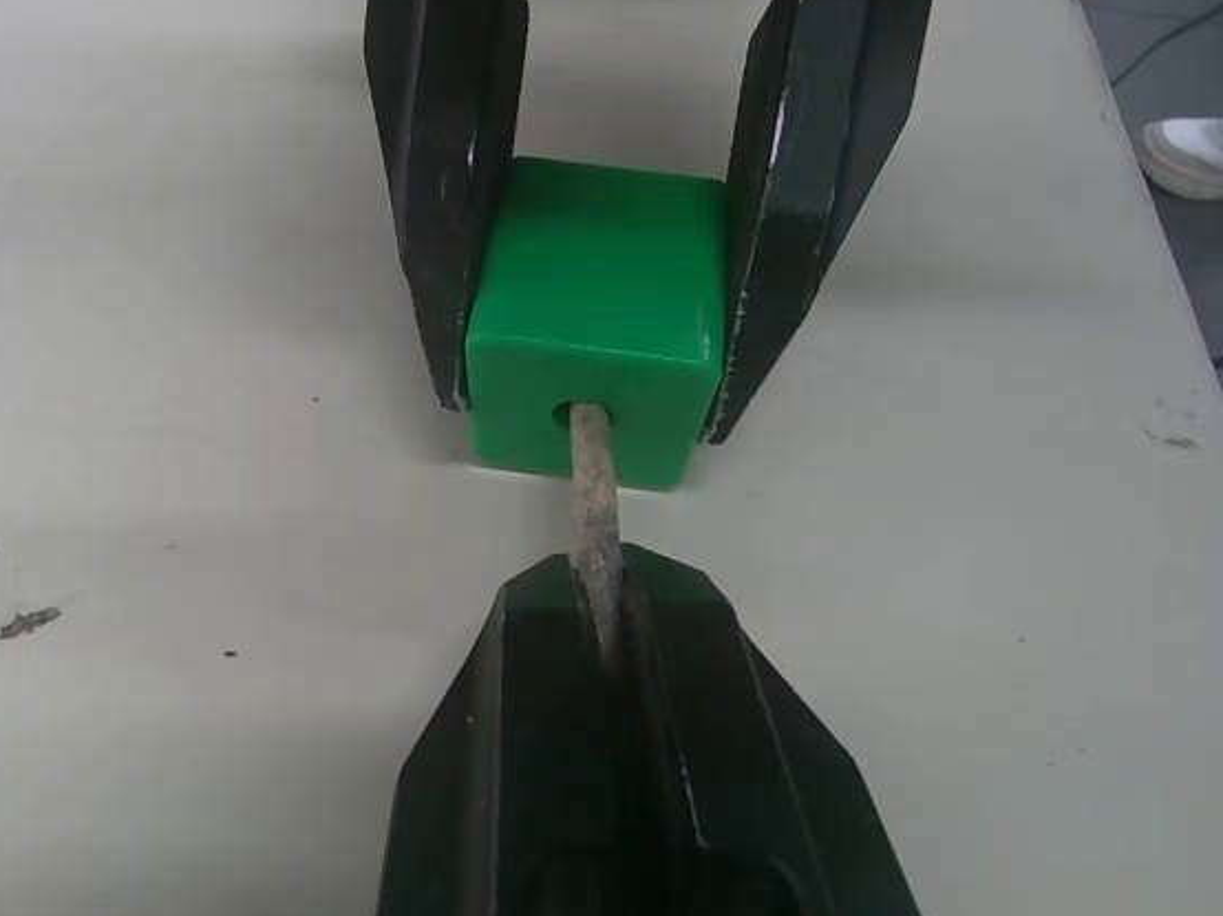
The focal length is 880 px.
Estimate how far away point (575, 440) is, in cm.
10.1
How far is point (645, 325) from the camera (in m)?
0.093
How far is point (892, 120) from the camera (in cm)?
8.9
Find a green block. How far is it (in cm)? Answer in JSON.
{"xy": [601, 316], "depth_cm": 9.4}
